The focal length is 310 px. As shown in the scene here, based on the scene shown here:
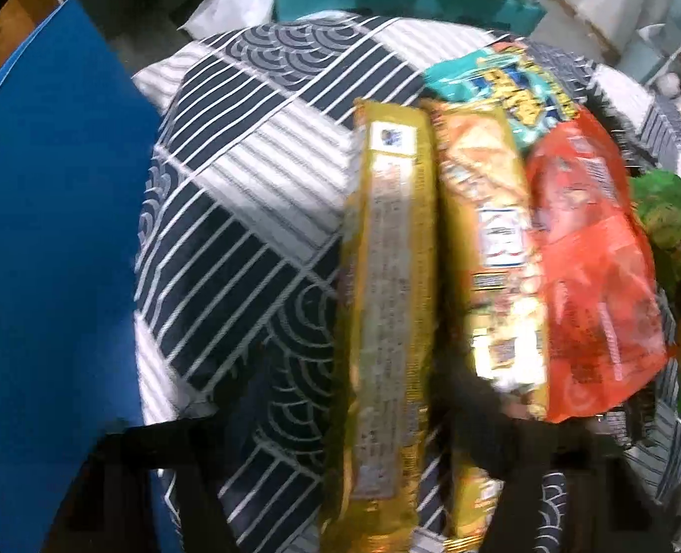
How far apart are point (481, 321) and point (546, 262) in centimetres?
4.0

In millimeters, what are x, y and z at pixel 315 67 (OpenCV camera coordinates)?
(-17, -126, 153)

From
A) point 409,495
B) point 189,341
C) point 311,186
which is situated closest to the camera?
point 409,495

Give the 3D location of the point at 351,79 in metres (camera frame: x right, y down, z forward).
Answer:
(0.005, -0.116, 0.154)

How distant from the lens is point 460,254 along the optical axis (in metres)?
0.107

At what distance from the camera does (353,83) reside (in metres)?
0.154

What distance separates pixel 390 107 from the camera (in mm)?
127

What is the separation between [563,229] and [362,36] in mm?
167

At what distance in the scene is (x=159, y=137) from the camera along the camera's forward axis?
0.143 metres

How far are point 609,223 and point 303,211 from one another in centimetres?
14.0

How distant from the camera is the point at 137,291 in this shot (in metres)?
0.127

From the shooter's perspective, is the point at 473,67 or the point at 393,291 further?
the point at 473,67

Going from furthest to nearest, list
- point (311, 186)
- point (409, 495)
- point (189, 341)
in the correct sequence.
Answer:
point (311, 186)
point (189, 341)
point (409, 495)

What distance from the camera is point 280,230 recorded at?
13.5cm

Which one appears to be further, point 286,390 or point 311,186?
point 311,186

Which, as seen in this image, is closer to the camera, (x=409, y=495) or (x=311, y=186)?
(x=409, y=495)

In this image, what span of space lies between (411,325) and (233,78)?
0.560 feet

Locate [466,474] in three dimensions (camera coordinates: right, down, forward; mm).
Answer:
(48, 78, 94)

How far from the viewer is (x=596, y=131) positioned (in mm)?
97

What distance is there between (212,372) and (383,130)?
12.7 centimetres

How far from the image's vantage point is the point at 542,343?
0.323 feet

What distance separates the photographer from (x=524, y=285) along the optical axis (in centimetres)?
10.1

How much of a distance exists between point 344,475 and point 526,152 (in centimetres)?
16.2
